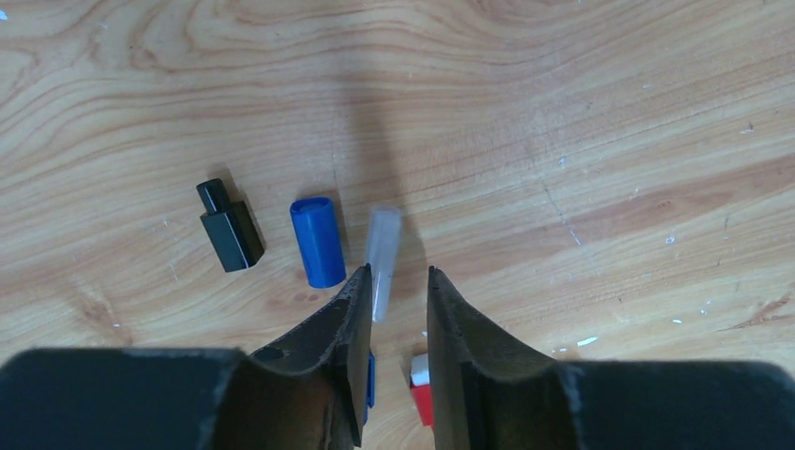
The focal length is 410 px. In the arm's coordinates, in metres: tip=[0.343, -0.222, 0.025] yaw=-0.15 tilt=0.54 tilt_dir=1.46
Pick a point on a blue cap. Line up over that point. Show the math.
Blue cap: at (313, 217)
Spot straight below the gripper: (401, 262)
Error right in the picture ≈ -0.030 m
Error up in the picture ≈ 0.024 m
Picture right, in the arm's axes = (cos(yaw), sin(yaw)) = (cos(-0.15), sin(-0.15)) = (0.989, -0.149)
Picture up, in the arm's axes = (-sin(yaw), cos(yaw)) = (0.149, 0.989)
Move = error right × picture right + error up × picture up = -0.030 × (0.989, -0.149) + 0.024 × (0.149, 0.989) = (-0.026, 0.028) m
Target = tip + move = (0.343, -0.222) + (-0.026, 0.028) = (0.317, -0.194) m
Length of the move = √((-0.026)² + 0.028²) = 0.038 m
Lined up before moving (within 0.02 m)? 0.038 ≥ 0.02, so no
